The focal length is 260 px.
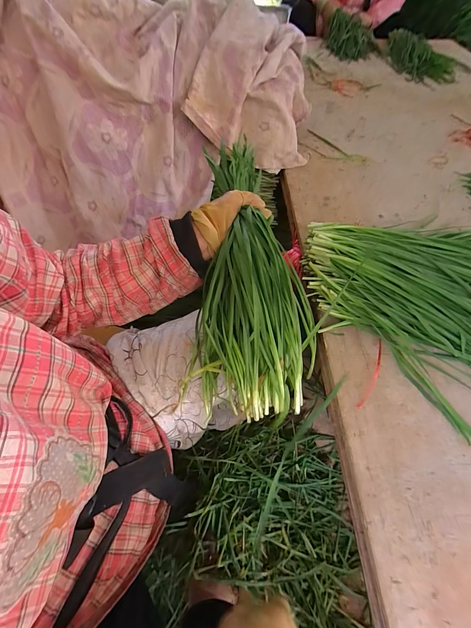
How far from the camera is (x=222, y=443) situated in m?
0.61

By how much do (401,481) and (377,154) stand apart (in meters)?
0.74

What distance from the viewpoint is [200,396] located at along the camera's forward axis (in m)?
0.40

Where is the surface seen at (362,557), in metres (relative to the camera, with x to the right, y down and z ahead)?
(0.142, 0.273, 0.294)

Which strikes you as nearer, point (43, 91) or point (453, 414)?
point (453, 414)

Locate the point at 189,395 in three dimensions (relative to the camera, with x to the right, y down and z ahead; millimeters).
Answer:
(-70, 124, 398)

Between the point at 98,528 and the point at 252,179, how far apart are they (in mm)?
461

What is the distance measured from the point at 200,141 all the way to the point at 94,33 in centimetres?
29.6

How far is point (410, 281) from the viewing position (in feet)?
1.25

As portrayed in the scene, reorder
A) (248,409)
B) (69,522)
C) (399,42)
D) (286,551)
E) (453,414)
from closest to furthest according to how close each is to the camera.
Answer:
(69,522), (248,409), (453,414), (286,551), (399,42)

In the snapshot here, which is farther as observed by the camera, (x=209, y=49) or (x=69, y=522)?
(x=209, y=49)

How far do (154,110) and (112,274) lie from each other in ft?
1.48

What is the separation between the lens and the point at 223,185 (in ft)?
1.24

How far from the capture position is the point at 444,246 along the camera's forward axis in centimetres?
40.3

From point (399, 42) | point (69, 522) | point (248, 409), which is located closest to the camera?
point (69, 522)

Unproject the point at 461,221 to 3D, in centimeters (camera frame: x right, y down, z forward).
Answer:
(48.1, -19.8, 55.8)

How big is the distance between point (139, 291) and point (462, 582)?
468 mm

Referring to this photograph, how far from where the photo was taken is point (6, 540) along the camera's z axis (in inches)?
5.67

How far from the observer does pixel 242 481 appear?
1.832 ft

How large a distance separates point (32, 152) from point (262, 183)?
538 millimetres

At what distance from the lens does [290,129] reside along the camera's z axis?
56.0cm

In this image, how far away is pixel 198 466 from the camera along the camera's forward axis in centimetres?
56.6

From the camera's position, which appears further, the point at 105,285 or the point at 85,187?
the point at 85,187
